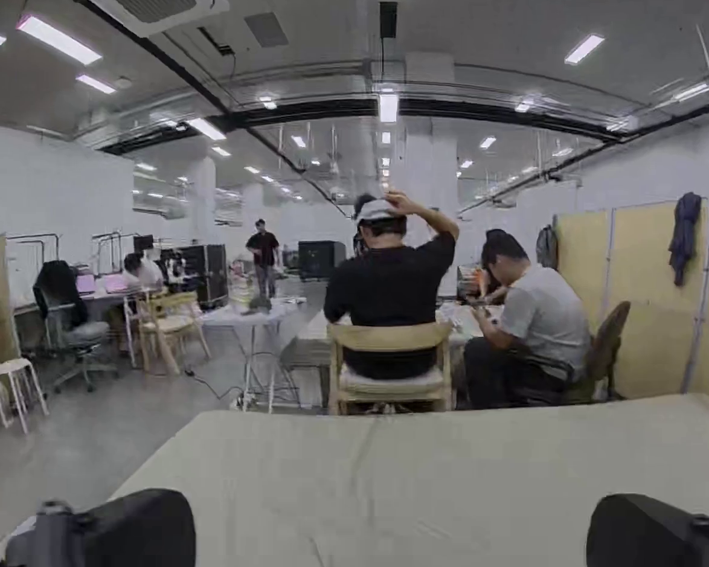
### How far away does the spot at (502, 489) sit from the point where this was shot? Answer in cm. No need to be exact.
61

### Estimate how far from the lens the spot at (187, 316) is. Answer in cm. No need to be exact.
323

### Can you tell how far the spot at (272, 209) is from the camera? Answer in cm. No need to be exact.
914

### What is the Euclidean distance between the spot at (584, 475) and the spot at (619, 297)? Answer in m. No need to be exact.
1.94

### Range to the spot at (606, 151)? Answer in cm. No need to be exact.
700

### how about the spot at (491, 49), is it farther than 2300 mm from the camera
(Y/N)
Y

